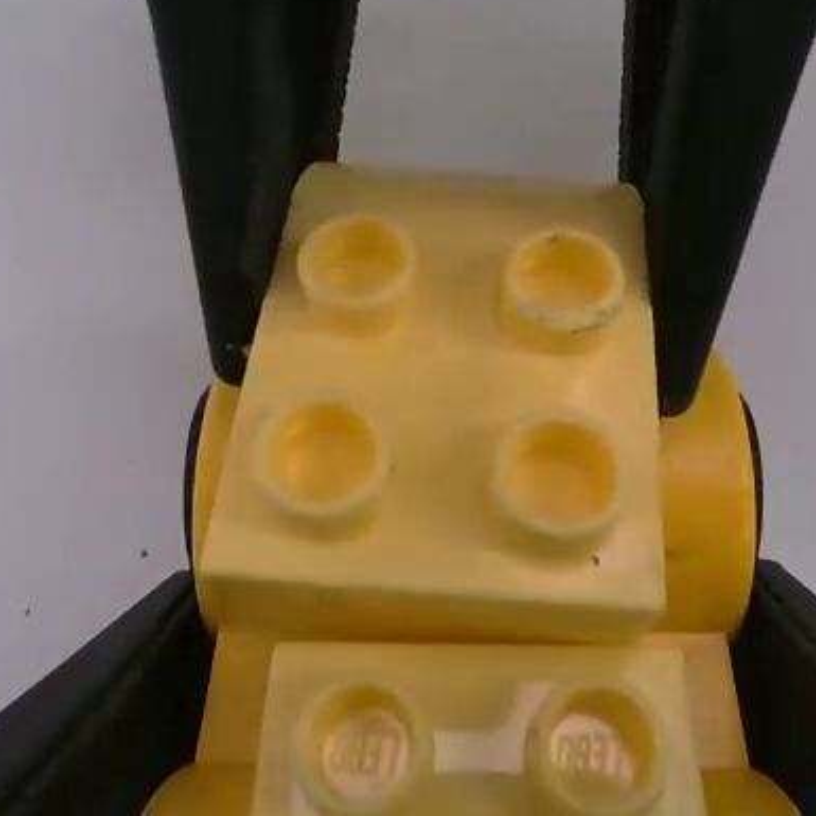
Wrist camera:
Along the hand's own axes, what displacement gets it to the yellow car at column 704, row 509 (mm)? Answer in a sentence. The hand-frame displacement from the fingertips to the yellow car at column 704, row 509 is 22 mm to the right, 22 mm up and 8 mm back.
